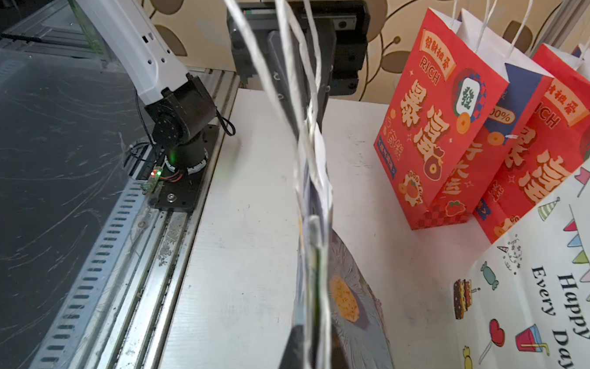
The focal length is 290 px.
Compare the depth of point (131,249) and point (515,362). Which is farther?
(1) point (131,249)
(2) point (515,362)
(1) point (131,249)
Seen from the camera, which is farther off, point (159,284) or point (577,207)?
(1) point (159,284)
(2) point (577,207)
(1) point (159,284)
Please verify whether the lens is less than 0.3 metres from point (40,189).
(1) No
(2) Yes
(1) No
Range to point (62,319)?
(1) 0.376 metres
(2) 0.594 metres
(1) 0.376 metres
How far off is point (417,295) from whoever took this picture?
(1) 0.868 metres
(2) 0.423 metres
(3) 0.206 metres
(2) 0.423 metres
